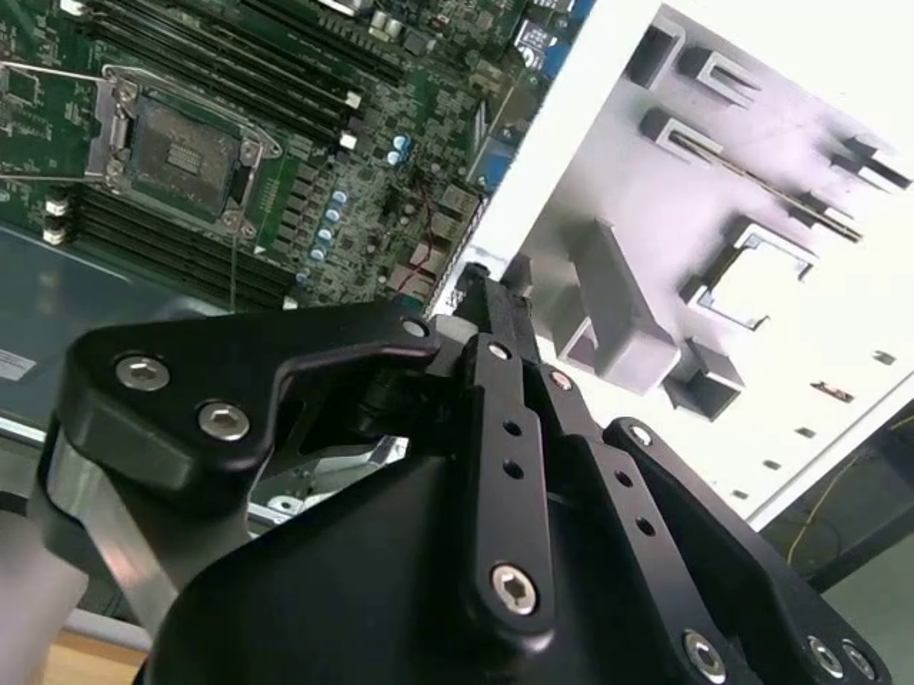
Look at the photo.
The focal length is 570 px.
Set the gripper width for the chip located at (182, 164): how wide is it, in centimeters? 5.8
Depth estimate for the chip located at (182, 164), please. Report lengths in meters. 0.333
